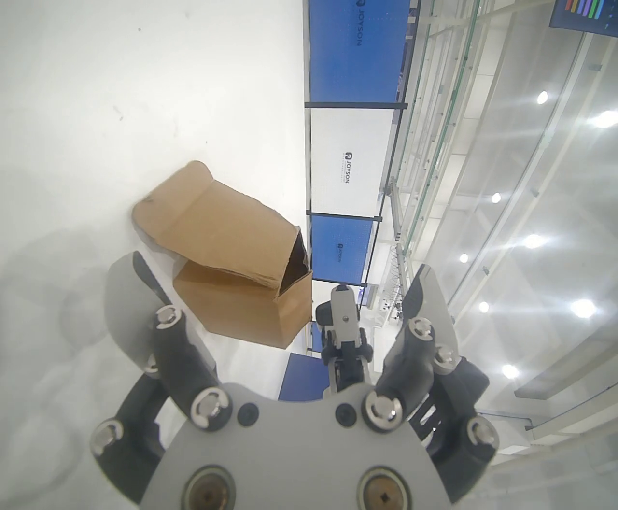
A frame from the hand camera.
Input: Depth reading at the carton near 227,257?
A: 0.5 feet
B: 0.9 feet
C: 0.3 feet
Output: A
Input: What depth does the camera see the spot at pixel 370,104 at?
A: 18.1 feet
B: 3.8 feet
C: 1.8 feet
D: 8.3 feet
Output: D
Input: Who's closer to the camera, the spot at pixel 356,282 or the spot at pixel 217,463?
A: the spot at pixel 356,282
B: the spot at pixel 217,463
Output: B
